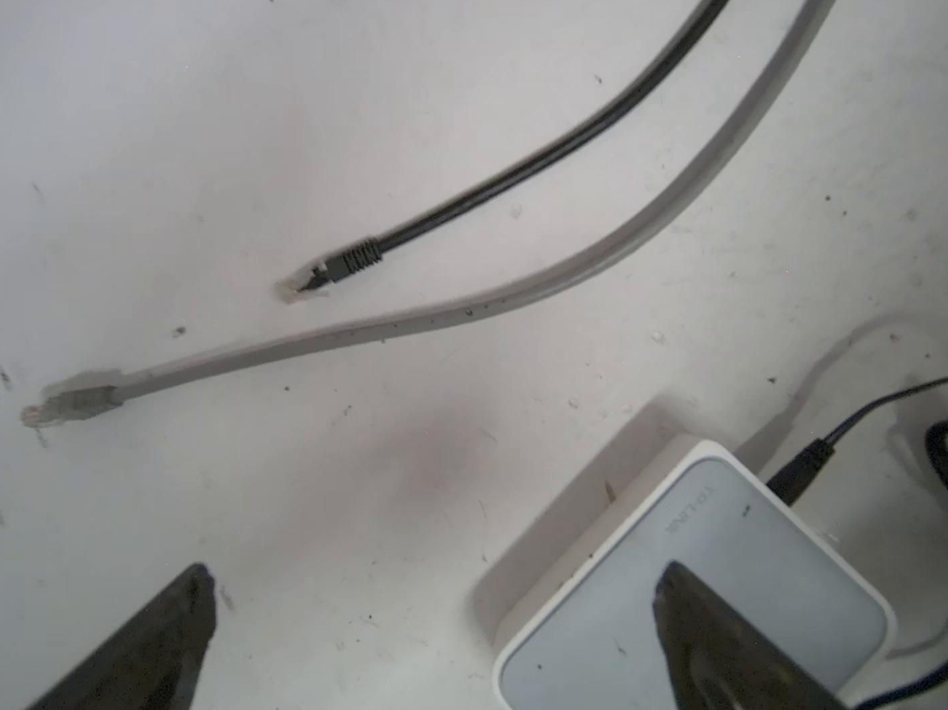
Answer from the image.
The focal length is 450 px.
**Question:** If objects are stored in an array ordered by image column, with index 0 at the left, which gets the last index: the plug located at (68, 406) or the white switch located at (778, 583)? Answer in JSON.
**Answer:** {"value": "the white switch"}

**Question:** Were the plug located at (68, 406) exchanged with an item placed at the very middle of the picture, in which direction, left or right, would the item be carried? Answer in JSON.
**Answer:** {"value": "left"}

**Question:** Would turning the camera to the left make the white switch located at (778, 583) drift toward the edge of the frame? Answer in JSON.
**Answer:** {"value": "yes"}

